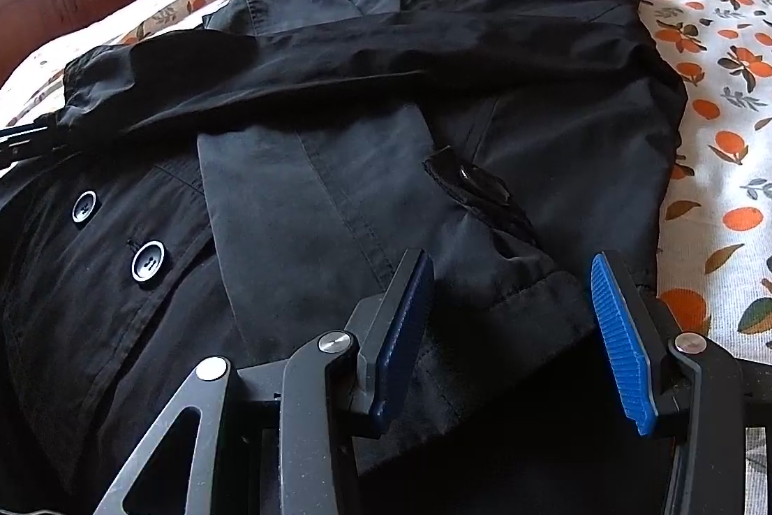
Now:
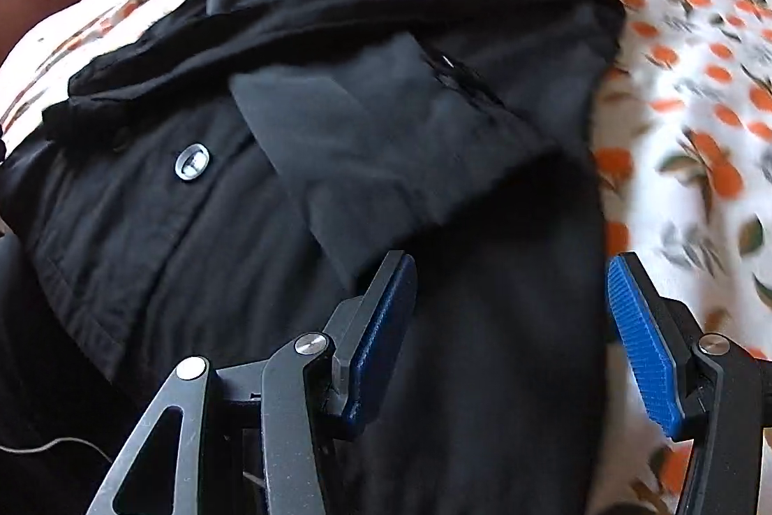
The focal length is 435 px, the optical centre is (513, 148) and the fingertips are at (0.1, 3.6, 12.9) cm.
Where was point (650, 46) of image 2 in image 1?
[713, 132]
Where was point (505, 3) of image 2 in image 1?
[541, 71]
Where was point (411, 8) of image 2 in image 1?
[421, 65]
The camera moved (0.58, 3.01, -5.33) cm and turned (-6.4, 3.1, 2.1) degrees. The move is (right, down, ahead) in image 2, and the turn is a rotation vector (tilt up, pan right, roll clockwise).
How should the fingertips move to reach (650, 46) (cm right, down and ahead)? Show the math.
In image 1: (713, 132)
Lens distortion: too large to triangulate
Estimated depth ≈ 30.5 cm
Right of the camera ≈ 10.1 cm
Down from the camera ≈ -7.5 cm
Offset = (right, down, depth) - fingertips = (10.1, -7.5, 30.5) - (0.1, 3.6, 12.9) = (10.0, -11.1, 17.6) cm
Between the fingers? no
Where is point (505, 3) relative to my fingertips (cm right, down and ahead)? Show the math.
In image 1: (541, 71)
Lens distortion: too large to triangulate
Estimated depth ≈ 29.1 cm
Right of the camera ≈ -0.6 cm
Down from the camera ≈ -10.1 cm
Offset = (right, down, depth) - fingertips = (-0.6, -10.1, 29.1) - (0.1, 3.6, 12.9) = (-0.7, -13.7, 16.2) cm
Between the fingers? no
